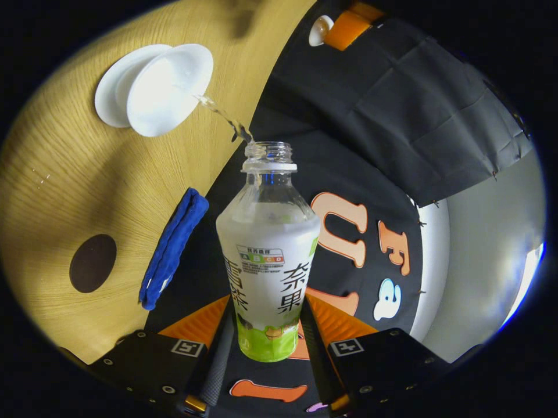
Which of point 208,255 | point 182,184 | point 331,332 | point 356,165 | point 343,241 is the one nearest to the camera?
point 331,332

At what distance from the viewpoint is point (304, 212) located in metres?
0.091

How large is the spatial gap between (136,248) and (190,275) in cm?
24.2

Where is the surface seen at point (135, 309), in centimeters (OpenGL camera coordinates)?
(-35.5, -28.5, -29.5)

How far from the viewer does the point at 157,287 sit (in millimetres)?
341

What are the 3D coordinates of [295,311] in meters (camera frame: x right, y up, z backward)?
(0.012, -0.075, -0.103)

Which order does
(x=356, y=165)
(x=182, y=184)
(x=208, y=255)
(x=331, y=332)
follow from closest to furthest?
1. (x=331, y=332)
2. (x=182, y=184)
3. (x=208, y=255)
4. (x=356, y=165)

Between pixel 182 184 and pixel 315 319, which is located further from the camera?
pixel 182 184

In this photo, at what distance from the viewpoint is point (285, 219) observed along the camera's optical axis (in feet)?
0.276

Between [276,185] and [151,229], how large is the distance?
319 millimetres

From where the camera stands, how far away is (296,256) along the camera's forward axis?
8.4 cm

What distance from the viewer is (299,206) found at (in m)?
0.091

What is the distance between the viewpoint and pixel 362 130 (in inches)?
29.74

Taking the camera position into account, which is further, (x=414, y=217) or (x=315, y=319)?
(x=414, y=217)

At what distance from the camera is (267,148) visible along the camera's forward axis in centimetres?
8.9

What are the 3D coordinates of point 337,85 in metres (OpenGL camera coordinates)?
(0.268, 0.608, -0.613)

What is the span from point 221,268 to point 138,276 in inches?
9.60

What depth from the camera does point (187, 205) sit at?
41.4cm

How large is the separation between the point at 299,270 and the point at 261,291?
2.3 centimetres

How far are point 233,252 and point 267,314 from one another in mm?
50

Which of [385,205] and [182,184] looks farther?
[385,205]

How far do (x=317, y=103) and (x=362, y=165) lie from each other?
45.1 cm

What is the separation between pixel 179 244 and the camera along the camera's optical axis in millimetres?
394
